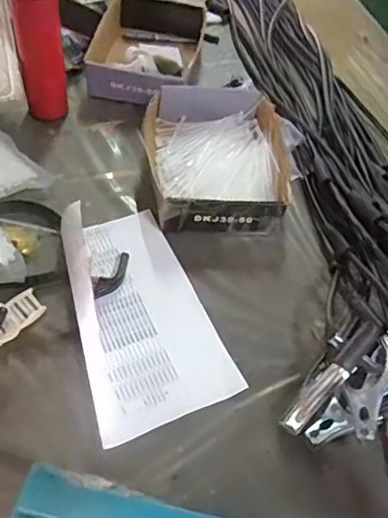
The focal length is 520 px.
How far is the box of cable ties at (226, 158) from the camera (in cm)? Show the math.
Opposite edges: (147, 156), (291, 156)
Physical span: about 22.0 cm
Span in the image = 291 - 147 = 144 px
Depth = focal length * physical span / span in the image = 520 * 22.0 / 144 = 79.4 cm
